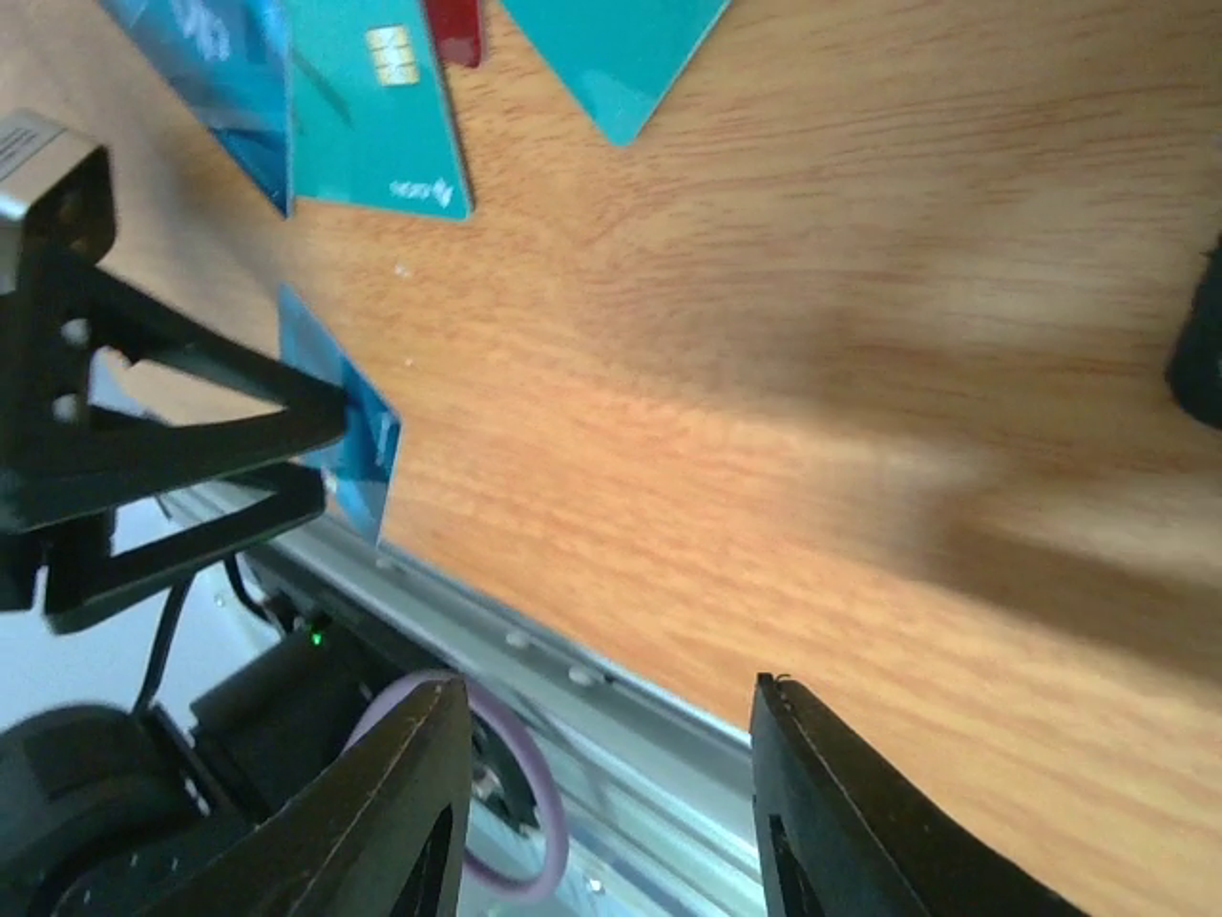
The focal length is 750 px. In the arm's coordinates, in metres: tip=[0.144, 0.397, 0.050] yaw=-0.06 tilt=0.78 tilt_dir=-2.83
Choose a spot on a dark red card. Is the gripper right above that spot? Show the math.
Dark red card: pixel (455, 42)
Where the gripper would land: (788, 544)
Error right in the picture ≈ -0.066 m
Error up in the picture ≈ 0.063 m
Picture right, in the arm's axes = (cos(yaw), sin(yaw)) = (cos(-0.06), sin(-0.06)) = (0.998, -0.060)
Picture up, in the arm's axes = (-sin(yaw), cos(yaw)) = (0.060, 0.998)
Move = error right × picture right + error up × picture up = -0.066 × (0.998, -0.060) + 0.063 × (0.060, 0.998) = (-0.062, 0.067) m
Goal = tip + move = (0.144, 0.397) + (-0.062, 0.067) = (0.082, 0.464) m
Distance to move = √((-0.062)² + 0.067²) = 0.091 m
Lined up (within 0.02 m)? 0.091 ≥ 0.02, so no
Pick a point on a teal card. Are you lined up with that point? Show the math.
Teal card: pixel (617, 52)
Where the gripper would land: (788, 544)
Error right in the picture ≈ -0.034 m
Error up in the picture ≈ 0.066 m
Picture right, in the arm's axes = (cos(yaw), sin(yaw)) = (cos(-0.06), sin(-0.06)) = (0.998, -0.060)
Picture up, in the arm's axes = (-sin(yaw), cos(yaw)) = (0.060, 0.998)
Move = error right × picture right + error up × picture up = -0.034 × (0.998, -0.060) + 0.066 × (0.060, 0.998) = (-0.030, 0.068) m
Goal = tip + move = (0.144, 0.397) + (-0.030, 0.068) = (0.114, 0.465) m
Distance to move = √((-0.030)² + 0.068²) = 0.074 m
Lined up (within 0.02 m)? 0.074 ≥ 0.02, so no
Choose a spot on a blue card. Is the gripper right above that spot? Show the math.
Blue card: pixel (358, 467)
Where the gripper would land: (788, 544)
Error right in the picture ≈ -0.140 m
Error up in the picture ≈ -0.065 m (as if seen from straight overhead; perspective puts the point's pixel above the landing spot)
Picture right, in the arm's axes = (cos(yaw), sin(yaw)) = (cos(-0.06), sin(-0.06)) = (0.998, -0.060)
Picture up, in the arm's axes = (-sin(yaw), cos(yaw)) = (0.060, 0.998)
Move = error right × picture right + error up × picture up = -0.140 × (0.998, -0.060) + (-0.065) × (0.060, 0.998) = (-0.144, -0.056) m
Goal = tip + move = (0.144, 0.397) + (-0.144, -0.056) = (0.000, 0.341) m
Distance to move = √((-0.144)² + (-0.056)²) = 0.155 m
Lined up (within 0.02 m)? 0.155 ≥ 0.02, so no
